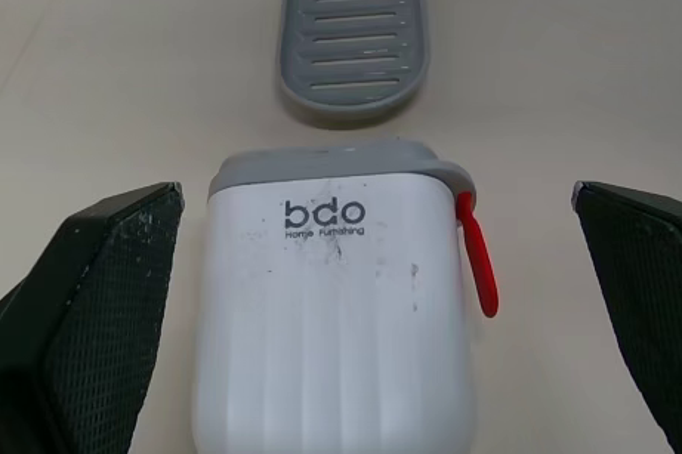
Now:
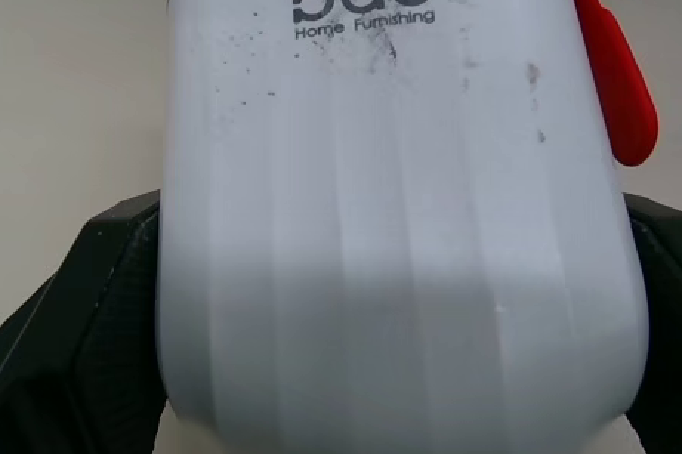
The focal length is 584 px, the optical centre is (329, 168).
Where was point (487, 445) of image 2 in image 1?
out of view
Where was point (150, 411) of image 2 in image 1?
on the gripper
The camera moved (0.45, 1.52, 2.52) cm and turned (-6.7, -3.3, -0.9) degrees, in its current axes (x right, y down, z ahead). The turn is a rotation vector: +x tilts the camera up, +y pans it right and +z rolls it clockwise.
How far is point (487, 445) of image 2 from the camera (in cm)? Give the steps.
In image 1: out of view, so can't triangulate
Depth ~ 6.1 cm
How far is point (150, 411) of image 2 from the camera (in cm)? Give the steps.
In image 1: it moves with the camera, so can't triangulate
Depth ~ 7.3 cm
